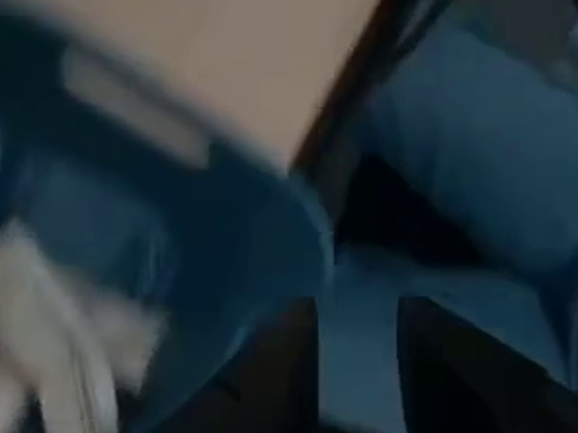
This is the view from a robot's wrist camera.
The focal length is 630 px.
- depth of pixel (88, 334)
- 8.2 in
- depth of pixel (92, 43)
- 5.8 in
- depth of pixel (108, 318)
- 8.5 in
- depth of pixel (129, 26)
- 9.1 in
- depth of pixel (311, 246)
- 7.5 in
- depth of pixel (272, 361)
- 3.1 in
